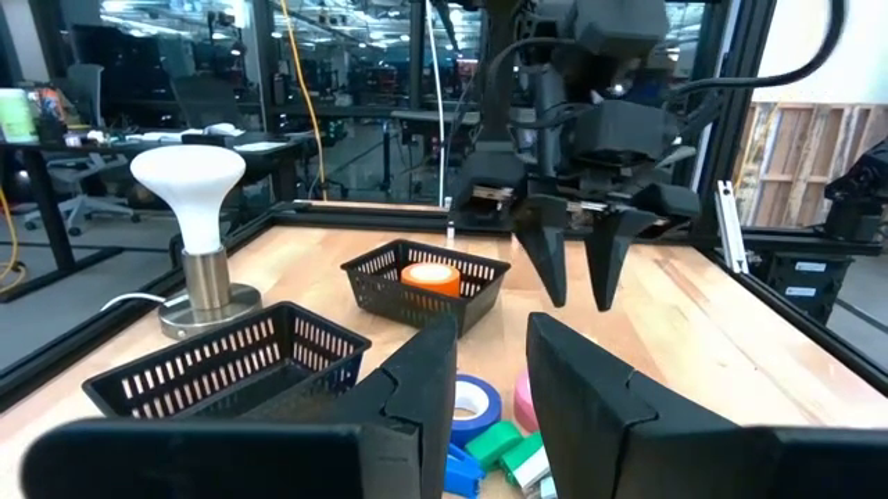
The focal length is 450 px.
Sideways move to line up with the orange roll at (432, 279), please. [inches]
left: 1.1 in
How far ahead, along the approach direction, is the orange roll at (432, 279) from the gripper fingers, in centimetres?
around 35.4 cm
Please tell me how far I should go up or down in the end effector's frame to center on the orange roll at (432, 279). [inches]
down: 5.3 in
